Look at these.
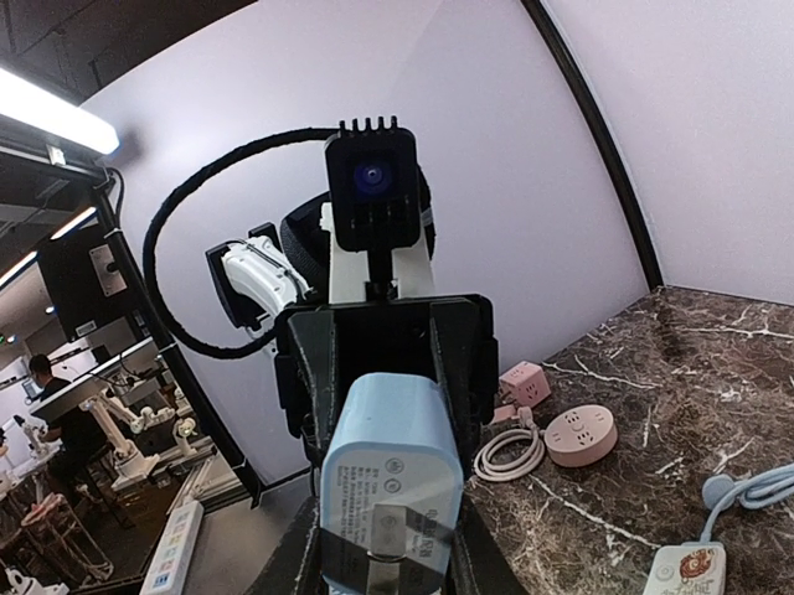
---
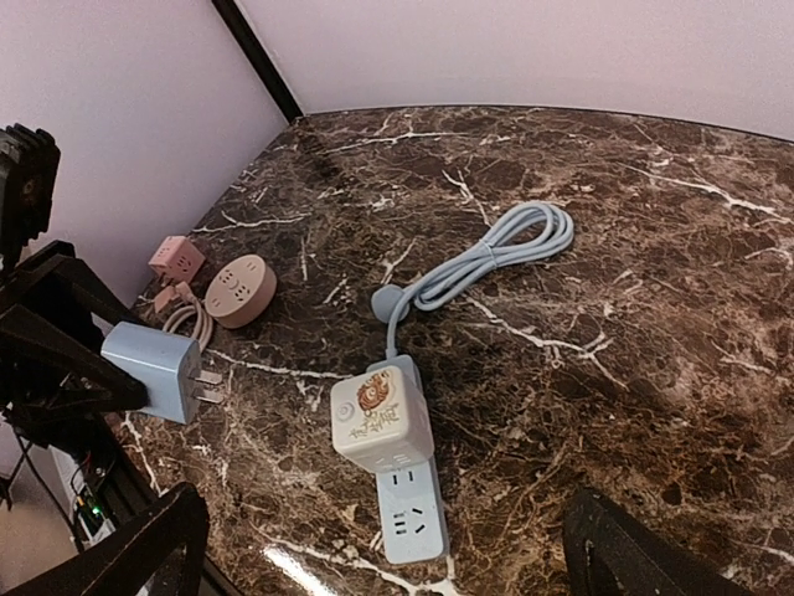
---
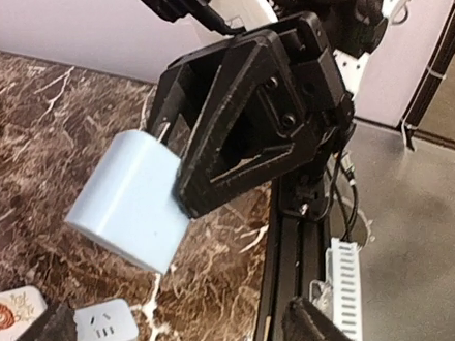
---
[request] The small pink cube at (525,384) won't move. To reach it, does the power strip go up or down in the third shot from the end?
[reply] up
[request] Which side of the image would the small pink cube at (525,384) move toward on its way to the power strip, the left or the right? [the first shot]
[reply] left
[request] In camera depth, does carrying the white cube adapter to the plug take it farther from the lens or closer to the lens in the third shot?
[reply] farther
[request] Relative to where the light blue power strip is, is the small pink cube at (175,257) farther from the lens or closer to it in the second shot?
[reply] farther
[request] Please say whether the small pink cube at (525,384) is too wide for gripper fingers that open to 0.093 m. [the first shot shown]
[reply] nope
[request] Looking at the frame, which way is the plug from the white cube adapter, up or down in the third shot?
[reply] down
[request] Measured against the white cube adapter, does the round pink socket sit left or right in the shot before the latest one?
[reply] left
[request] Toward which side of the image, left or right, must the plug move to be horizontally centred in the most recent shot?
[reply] right
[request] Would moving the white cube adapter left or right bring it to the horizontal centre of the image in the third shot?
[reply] right
